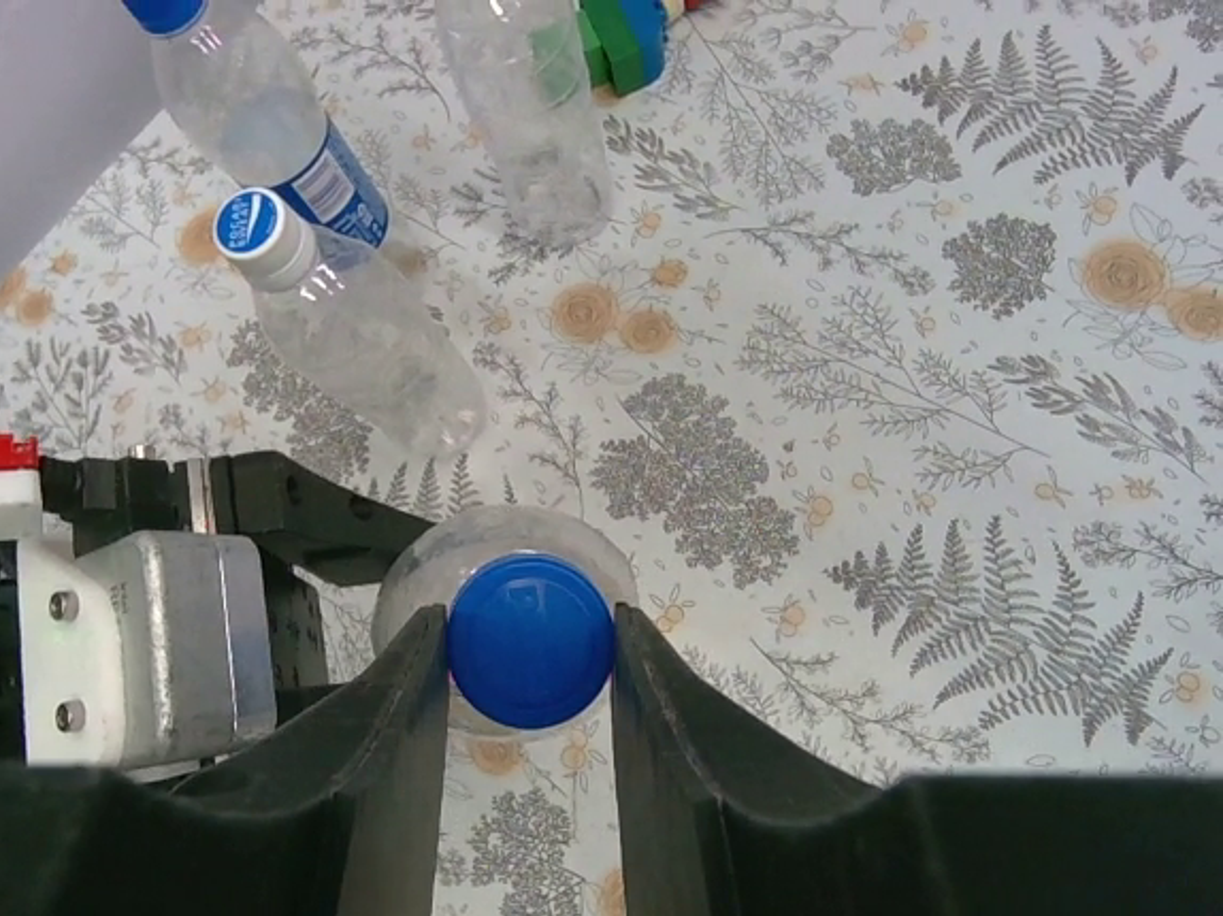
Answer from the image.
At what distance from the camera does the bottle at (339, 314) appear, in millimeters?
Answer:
341 millimeters, roughly.
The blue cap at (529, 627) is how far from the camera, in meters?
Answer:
The depth is 0.143 meters.
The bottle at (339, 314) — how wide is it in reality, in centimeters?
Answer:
Probably around 6.1 centimeters.
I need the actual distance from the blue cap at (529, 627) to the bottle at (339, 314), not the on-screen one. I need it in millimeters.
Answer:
Best guess: 237 millimeters.
